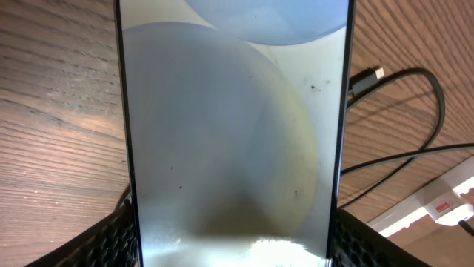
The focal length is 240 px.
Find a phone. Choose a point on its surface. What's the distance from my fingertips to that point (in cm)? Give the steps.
Where the fingertips would meet: pixel (235, 219), depth ≈ 9.5 cm
Phone: pixel (234, 64), depth ≈ 7.5 cm
Forward = object depth - fingertip depth = 7.5 - 9.5 = -2.0 cm
Right of the fingertips ≈ 0.0 cm
Down from the fingertips ≈ -5.6 cm
Straight-line distance = √(forward² + right² + down²) = √((-2.0)² + 0.0² + (-5.6)²) = 5.9 cm
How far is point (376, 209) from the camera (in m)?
0.405
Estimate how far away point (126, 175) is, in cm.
18.8
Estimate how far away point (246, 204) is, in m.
0.086
